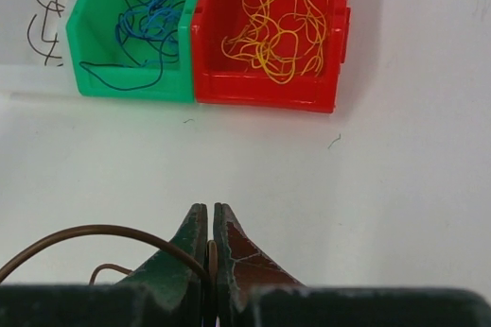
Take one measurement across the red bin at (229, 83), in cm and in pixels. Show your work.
True span: about 12.1 cm
Opposite edges: (195, 12), (348, 25)
Span in the image = sqrt((348 - 195)^2 + (25 - 12)^2) = 154 px
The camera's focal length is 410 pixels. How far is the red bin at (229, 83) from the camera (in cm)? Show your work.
Distance = focal length * true span / span in the image = 410 * 12.1 / 154 = 32.2 cm
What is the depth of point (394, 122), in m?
0.342
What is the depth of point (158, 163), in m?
0.380
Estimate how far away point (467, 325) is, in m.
0.032
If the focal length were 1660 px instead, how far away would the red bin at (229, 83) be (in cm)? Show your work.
Distance = focal length * true span / span in the image = 1660 * 12.1 / 154 = 130.4 cm
